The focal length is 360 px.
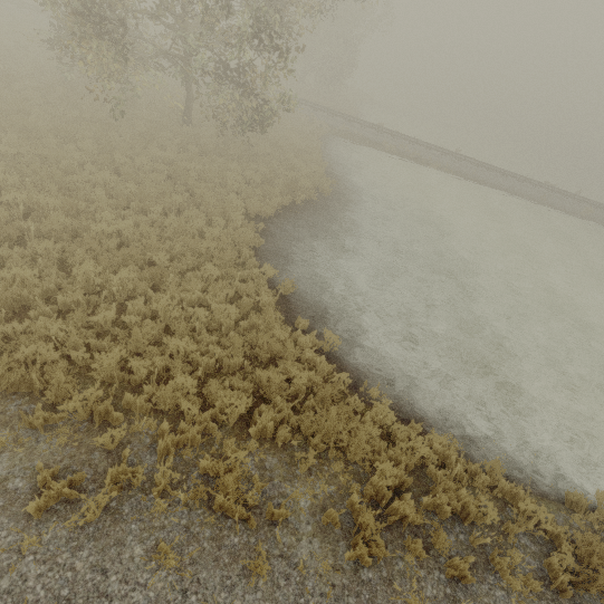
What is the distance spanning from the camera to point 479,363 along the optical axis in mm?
10474

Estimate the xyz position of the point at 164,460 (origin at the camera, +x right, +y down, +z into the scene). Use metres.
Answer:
(-2.14, 2.48, 5.56)

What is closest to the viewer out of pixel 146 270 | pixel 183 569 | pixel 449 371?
pixel 183 569

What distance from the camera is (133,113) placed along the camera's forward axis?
1750 cm

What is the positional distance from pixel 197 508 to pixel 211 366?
108 inches

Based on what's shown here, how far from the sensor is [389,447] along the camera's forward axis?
22.8 feet

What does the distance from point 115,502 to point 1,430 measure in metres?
2.07

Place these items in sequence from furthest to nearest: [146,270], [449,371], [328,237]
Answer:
[328,237], [449,371], [146,270]

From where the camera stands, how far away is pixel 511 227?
23.3m

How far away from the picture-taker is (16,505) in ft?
15.2

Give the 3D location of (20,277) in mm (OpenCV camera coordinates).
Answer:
(-5891, -509, 7588)

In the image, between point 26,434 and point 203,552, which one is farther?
point 26,434

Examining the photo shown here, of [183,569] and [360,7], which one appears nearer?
[183,569]

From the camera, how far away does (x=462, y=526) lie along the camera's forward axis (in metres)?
6.00

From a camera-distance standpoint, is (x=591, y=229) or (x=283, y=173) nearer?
(x=283, y=173)

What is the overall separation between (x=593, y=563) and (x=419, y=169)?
88.6ft

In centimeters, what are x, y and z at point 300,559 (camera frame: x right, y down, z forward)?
(-1, 348, 474)

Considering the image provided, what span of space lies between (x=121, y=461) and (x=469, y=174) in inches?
1230

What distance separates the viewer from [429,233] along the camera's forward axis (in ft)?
57.0

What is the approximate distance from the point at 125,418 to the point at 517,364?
35.9 ft

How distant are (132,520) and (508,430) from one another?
8.25 m

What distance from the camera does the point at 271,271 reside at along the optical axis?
31.3ft
